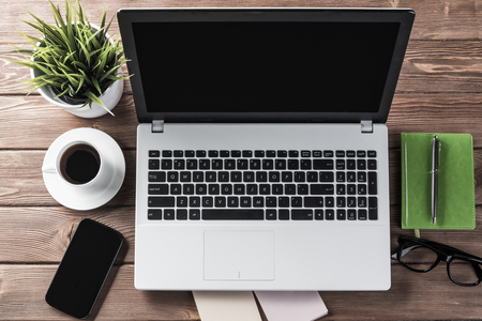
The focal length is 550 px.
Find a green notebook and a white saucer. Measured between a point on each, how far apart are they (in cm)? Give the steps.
Green notebook: pixel (447, 182), depth: about 83.0 cm
White saucer: pixel (79, 192), depth: about 81.2 cm
Offset in the image plane: about 55.0 cm
Depth offset = 83.0 - 81.2 = 1.8 cm
Distance = sqrt(offset in the image plane^2 + depth offset^2) = sqrt(55.0^2 + 1.8^2) = 55.0 cm
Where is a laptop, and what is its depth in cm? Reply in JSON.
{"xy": [264, 146], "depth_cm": 80.4}
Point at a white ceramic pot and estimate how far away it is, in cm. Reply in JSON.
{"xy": [86, 109], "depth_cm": 79.8}
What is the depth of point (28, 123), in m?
0.856
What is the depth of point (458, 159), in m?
0.831
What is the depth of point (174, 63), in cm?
73.9
